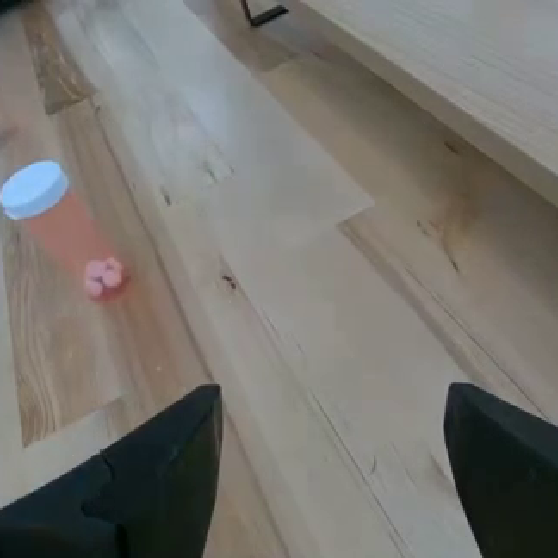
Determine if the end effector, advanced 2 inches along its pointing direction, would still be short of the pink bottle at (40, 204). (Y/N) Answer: Y
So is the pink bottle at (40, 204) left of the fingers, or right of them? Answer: left
